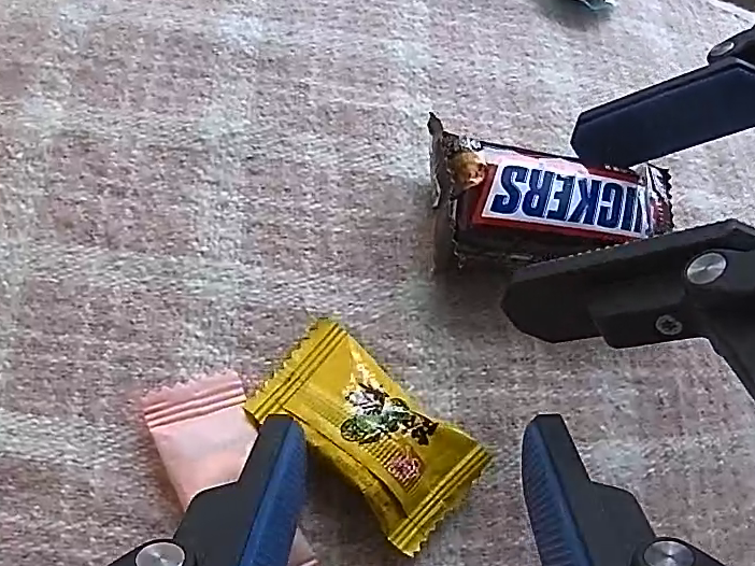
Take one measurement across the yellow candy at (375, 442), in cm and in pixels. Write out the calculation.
Physical span ≈ 4.5 cm
Edge pixels: (283, 363), (452, 508)
Span in pixels = √((452 - 283)² + (508 - 363)²) = 223 px
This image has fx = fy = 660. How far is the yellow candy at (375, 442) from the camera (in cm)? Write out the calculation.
Distance from the camera = focal length × physical span / span in pixels = 660 × 4.5 / 223 = 13.3 cm
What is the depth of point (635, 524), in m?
0.09
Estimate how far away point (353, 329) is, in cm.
14.5
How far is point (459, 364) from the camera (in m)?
0.15
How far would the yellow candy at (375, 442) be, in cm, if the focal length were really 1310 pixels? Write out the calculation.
Distance from the camera = focal length × physical span / span in pixels = 1310 × 4.5 / 223 = 26.4 cm
